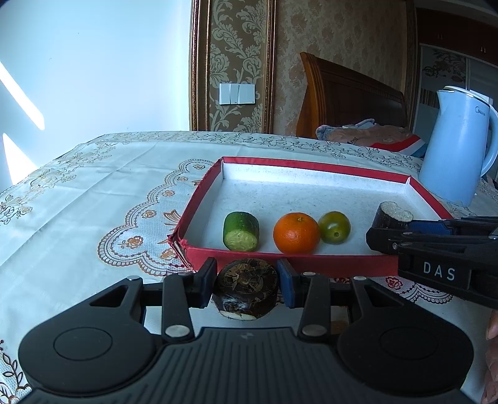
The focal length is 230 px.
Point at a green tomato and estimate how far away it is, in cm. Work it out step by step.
Pixel: (335, 227)
Edge pixels: (332, 211), (338, 244)
Apparent span = sqrt((338 - 332)^2 + (244 - 211)^2) = 34 px
True span: about 3.3 cm
Distance from the camera = focal length * true span / apparent span = 230 * 3.3 / 34 = 22.3 cm
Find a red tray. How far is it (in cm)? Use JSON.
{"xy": [314, 167], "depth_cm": 33.3}
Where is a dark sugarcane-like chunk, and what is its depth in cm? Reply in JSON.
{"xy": [393, 214], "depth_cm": 16.4}
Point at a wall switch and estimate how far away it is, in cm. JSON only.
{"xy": [235, 92], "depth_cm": 89.2}
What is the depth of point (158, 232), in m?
0.235
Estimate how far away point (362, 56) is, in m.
1.369
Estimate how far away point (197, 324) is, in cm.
14.6
